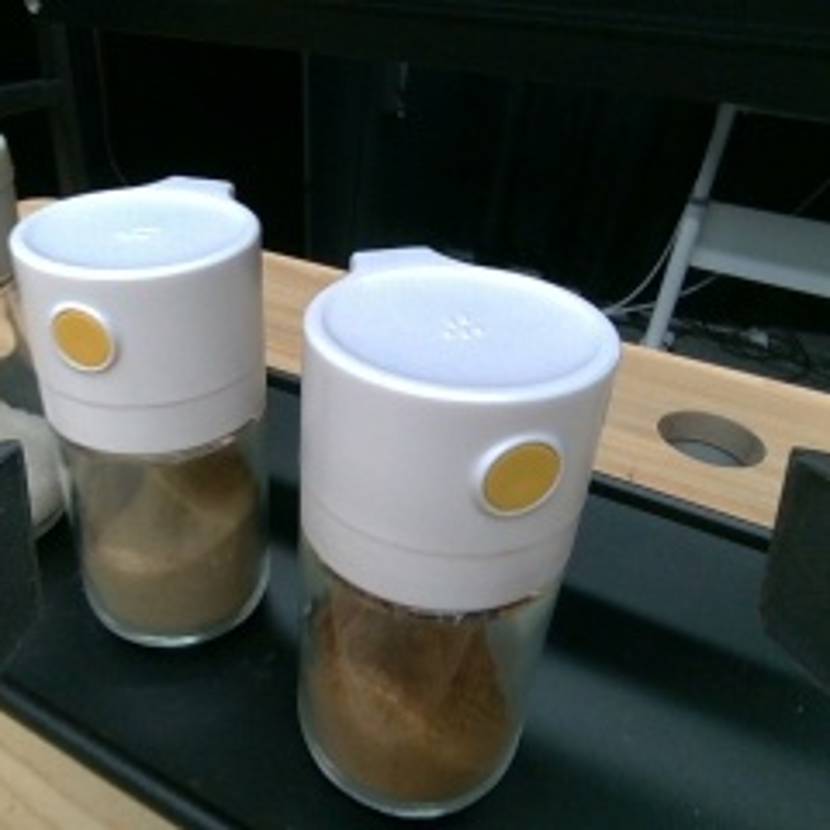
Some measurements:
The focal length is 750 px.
Prompt: Two boxes are each made to snugly fit one item, the round yellow button near column 523, row 472 or the white cap near column 458, row 354. Which box is made for the round yellow button near column 523, row 472, the bigger box or the smaller box?
A) the smaller box B) the bigger box
Response: A

Prompt: Would recording the width of the round yellow button near column 523, row 472 in place of the width of the white cap near column 458, row 354 overestimate or underestimate the true width of the white cap near column 458, row 354?
A) underestimate B) overestimate
Response: A

